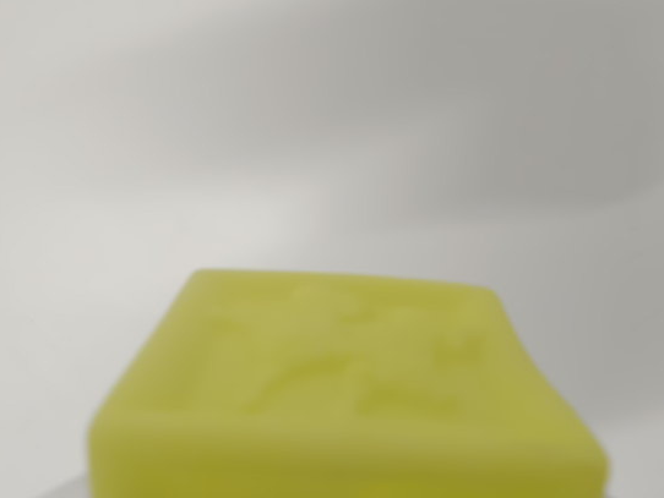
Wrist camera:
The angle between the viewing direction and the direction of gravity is 16 degrees.
